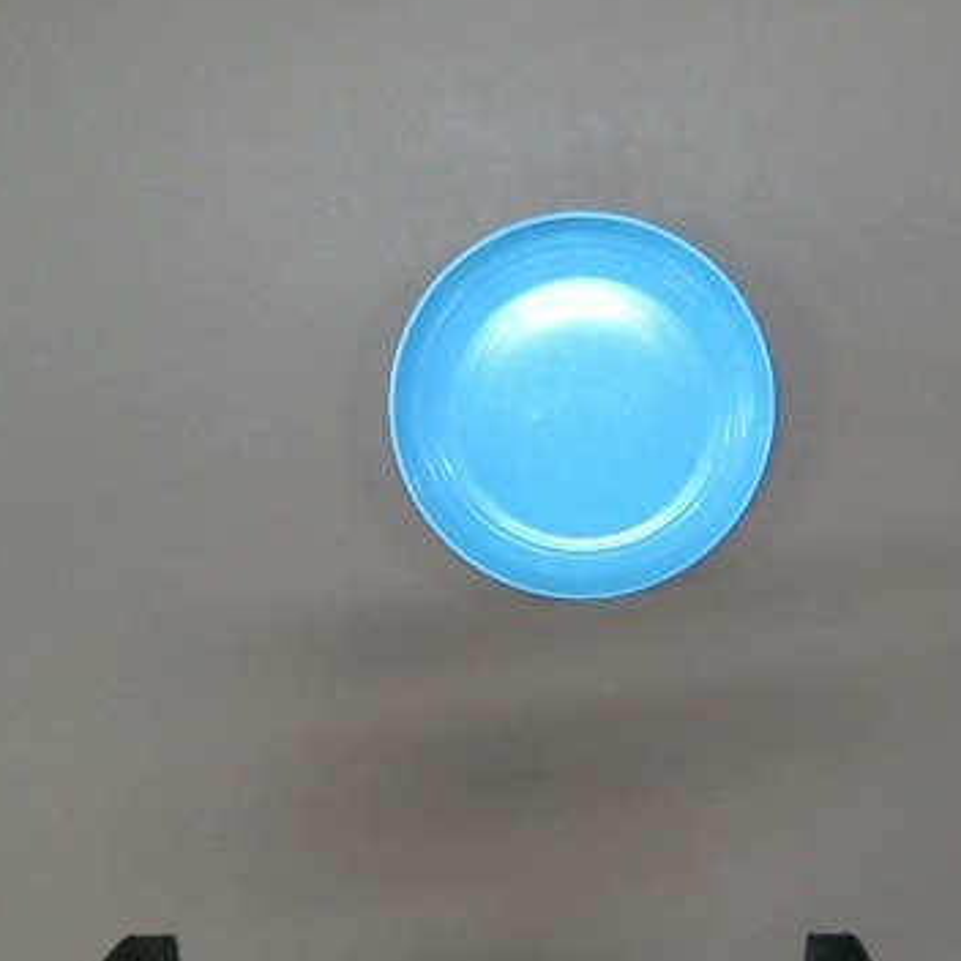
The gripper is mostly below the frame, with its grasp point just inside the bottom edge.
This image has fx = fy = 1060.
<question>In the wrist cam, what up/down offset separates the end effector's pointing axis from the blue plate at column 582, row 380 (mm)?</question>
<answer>up 121 millimetres</answer>
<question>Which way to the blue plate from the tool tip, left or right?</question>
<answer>right</answer>
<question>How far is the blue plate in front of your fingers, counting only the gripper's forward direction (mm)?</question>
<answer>406 millimetres</answer>
